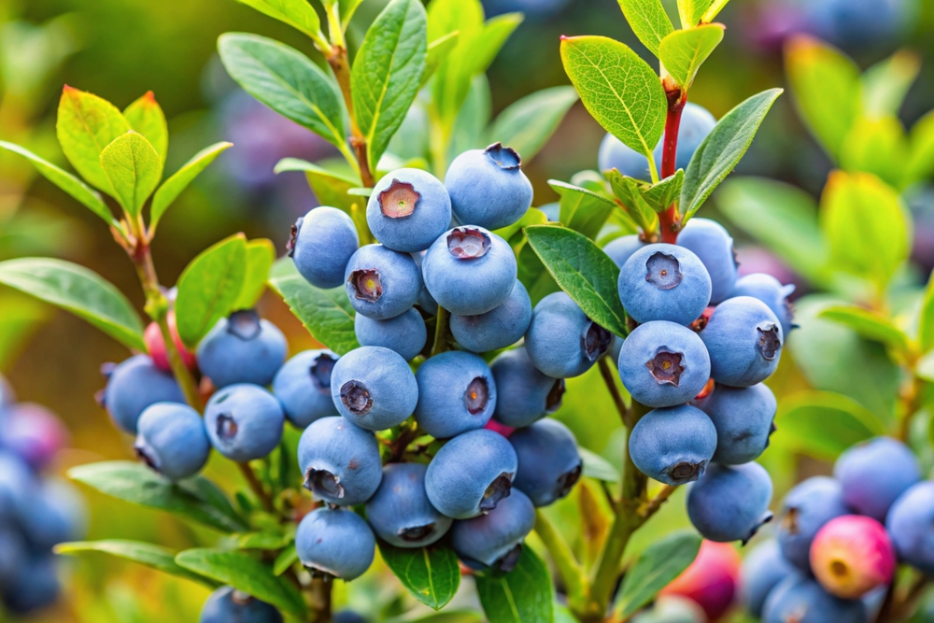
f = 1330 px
Need to know how much deeper the pink berry at (852, 556) is than the spot at pixel (437, 410). Reply in plain English.
Answer: That's about 39 mm.
What depth would a depth sensor at the camera report for the spot at pixel (469, 243)? Reply in plain English.
Answer: 171 mm, roughly.
How far into the scene is the green leaf at (162, 492), counting from the camera? Reply in plain English.
Answer: Close to 207 mm.
From the camera, how far is the blueberry at (807, 516)? Reply in plain English.
Answer: Looks like 227 mm.
